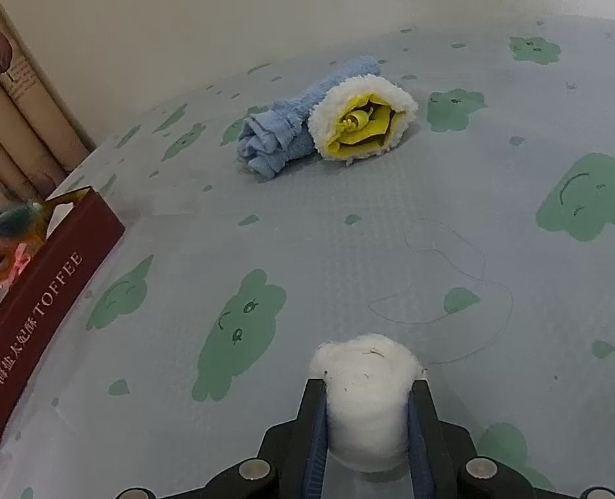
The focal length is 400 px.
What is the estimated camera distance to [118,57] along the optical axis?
0.629 metres

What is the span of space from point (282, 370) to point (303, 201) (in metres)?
0.113

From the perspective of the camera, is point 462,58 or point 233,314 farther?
point 462,58

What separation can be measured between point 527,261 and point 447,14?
34.5 cm

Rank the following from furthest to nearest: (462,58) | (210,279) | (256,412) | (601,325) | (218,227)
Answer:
1. (462,58)
2. (218,227)
3. (210,279)
4. (256,412)
5. (601,325)

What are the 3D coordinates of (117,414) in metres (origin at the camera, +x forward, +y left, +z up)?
(0.181, 0.102, -0.082)

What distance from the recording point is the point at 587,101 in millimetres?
205

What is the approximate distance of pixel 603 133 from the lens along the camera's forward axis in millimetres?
179

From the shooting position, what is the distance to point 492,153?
0.663ft

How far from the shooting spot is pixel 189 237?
0.268 meters

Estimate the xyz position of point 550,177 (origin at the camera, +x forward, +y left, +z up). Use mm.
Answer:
(172, -118, 39)

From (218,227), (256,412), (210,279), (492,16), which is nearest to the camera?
(256,412)

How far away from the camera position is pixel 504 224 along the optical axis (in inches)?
6.44

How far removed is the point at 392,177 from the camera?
0.222 metres

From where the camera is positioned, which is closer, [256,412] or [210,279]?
[256,412]

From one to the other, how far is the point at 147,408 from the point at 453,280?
153mm

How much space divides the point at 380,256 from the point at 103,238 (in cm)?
24.8

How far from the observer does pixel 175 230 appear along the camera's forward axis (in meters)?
0.286

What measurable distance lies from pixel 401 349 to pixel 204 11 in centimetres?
55.1

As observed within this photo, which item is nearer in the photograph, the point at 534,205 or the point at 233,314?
the point at 534,205

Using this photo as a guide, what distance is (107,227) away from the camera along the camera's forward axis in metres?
0.319

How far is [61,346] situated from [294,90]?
1.037ft

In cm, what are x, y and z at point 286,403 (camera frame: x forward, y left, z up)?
(14.5, 0.9, -5.8)
